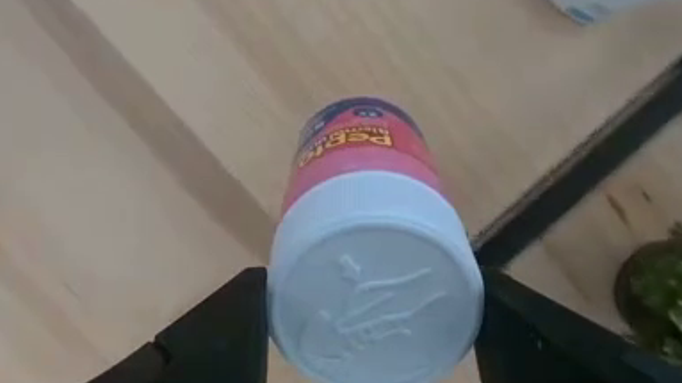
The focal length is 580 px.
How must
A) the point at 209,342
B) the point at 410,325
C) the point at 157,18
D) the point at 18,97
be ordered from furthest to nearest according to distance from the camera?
the point at 18,97, the point at 157,18, the point at 410,325, the point at 209,342

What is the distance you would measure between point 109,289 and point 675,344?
0.304 m

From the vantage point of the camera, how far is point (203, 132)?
204 mm

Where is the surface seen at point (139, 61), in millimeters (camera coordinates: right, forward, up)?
(-71, 200, 46)

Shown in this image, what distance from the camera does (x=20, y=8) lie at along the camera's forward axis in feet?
1.101

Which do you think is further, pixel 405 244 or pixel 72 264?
pixel 72 264

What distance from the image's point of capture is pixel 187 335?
0.246ft

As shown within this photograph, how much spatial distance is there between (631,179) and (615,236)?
0.037 m

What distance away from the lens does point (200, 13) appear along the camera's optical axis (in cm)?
19.9

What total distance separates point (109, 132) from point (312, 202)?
0.283 meters

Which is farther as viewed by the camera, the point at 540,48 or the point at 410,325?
the point at 540,48

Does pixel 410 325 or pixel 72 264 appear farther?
pixel 72 264

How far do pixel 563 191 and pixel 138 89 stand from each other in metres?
0.261

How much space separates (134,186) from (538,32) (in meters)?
0.249

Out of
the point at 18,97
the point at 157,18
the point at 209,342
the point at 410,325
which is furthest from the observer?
the point at 18,97

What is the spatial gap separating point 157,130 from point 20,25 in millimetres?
102

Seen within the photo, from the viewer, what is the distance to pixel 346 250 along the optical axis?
91mm

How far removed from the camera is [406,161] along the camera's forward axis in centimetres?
11.3

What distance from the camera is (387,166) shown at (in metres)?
0.107

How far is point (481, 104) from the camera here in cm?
20.8

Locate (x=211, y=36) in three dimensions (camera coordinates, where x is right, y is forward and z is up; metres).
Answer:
(-0.046, 0.200, 0.054)

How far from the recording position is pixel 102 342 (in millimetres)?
357

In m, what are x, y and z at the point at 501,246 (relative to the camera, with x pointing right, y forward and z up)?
(0.049, 0.178, -0.017)
